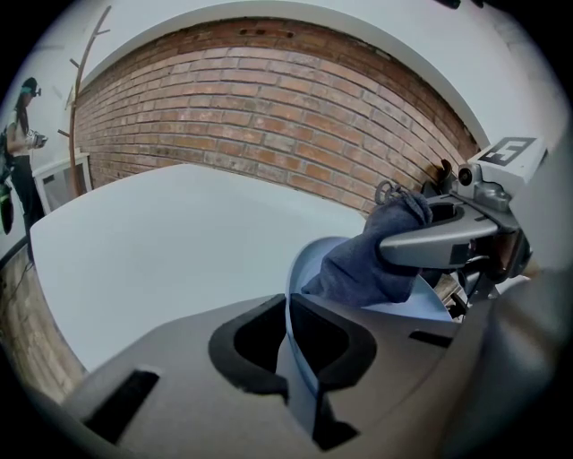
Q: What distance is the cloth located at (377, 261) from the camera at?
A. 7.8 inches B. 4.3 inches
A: B
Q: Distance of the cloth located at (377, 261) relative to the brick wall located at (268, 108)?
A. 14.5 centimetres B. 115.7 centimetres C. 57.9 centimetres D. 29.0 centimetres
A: C
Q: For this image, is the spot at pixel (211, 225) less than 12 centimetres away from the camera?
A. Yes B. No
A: B
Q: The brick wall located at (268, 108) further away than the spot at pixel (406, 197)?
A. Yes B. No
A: A
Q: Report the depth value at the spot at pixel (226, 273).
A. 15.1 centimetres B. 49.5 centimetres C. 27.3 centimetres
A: A
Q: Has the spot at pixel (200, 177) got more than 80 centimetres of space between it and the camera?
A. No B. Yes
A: A
